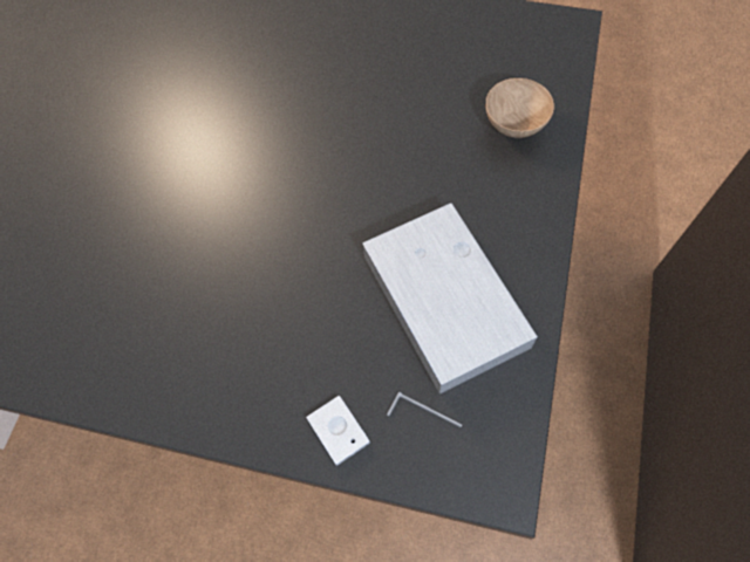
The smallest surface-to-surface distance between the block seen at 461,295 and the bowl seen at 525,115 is 142 millimetres.
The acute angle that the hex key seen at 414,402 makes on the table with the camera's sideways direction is 28 degrees.
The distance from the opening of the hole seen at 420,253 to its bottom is 3 millimetres.
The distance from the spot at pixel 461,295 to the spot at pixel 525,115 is 332 millimetres.
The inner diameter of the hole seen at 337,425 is 24 millimetres.
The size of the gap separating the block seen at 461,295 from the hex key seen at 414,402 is 22 millimetres.
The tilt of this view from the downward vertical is 25 degrees.
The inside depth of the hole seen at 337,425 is 7 millimetres.
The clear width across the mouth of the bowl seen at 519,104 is 93 millimetres.
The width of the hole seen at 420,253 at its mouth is 15 millimetres.
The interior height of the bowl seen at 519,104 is 43 millimetres.
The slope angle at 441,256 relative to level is 0 degrees.
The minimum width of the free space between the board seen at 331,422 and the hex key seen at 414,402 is 35 millimetres.
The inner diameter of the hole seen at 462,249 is 23 millimetres.
